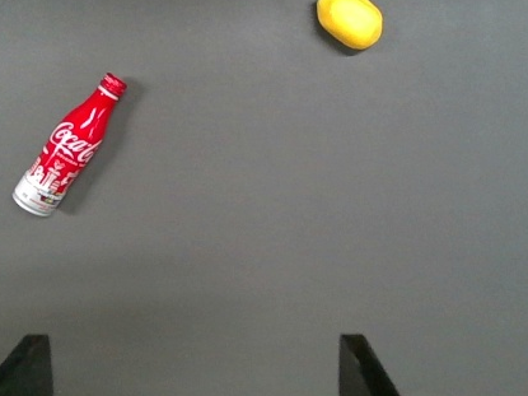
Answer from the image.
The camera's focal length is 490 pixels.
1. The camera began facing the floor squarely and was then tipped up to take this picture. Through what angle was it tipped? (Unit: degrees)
13°
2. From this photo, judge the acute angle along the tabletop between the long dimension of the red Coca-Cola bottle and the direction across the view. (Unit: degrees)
52°
